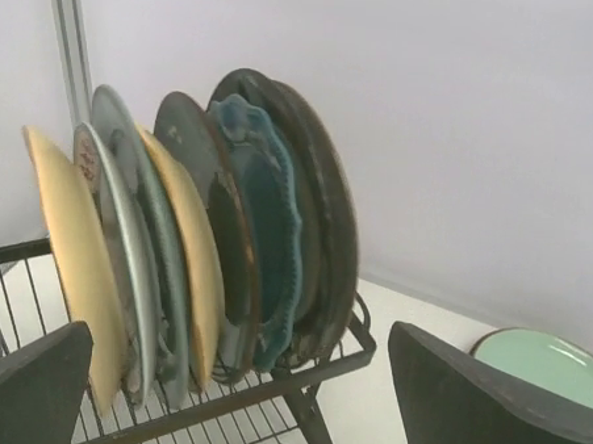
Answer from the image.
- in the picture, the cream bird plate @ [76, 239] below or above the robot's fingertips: Above
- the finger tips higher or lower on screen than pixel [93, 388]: Higher
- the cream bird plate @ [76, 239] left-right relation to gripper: Left
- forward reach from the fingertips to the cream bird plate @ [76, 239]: 109 mm
